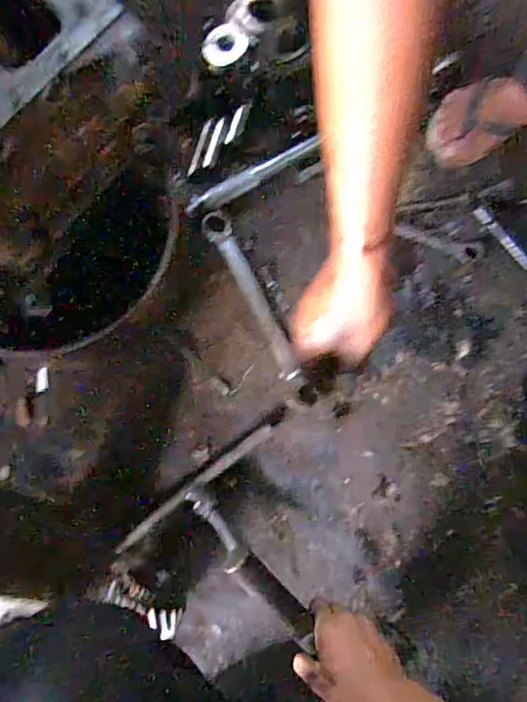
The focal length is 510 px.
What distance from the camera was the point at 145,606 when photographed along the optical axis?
0.562 meters

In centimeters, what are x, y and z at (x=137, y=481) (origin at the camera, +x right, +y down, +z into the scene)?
(-16.1, 16.7, 65.6)

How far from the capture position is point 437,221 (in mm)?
724

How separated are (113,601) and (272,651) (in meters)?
0.199

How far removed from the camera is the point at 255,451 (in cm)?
67.2

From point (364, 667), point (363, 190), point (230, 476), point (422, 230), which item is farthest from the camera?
point (422, 230)

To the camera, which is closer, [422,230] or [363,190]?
[363,190]

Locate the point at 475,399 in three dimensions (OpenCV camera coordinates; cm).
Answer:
(27.8, 6.4, 67.3)

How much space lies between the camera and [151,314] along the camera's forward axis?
697 millimetres

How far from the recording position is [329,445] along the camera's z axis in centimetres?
67.5

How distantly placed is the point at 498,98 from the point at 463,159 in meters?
0.090

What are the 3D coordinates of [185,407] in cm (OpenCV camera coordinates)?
(-10.4, 7.5, 68.4)

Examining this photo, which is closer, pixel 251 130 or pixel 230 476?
pixel 230 476

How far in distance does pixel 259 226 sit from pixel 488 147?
339 millimetres

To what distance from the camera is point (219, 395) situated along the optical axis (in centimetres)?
68.9

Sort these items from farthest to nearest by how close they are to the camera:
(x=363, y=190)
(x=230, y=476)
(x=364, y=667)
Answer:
(x=230, y=476)
(x=364, y=667)
(x=363, y=190)

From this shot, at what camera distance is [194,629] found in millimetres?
624

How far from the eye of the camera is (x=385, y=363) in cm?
69.6

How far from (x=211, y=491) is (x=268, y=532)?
0.088 meters

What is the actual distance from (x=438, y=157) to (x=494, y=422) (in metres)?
0.381

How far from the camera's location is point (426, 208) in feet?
2.386

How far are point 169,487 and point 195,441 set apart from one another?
67 millimetres

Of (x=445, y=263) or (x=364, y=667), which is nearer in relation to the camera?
(x=364, y=667)
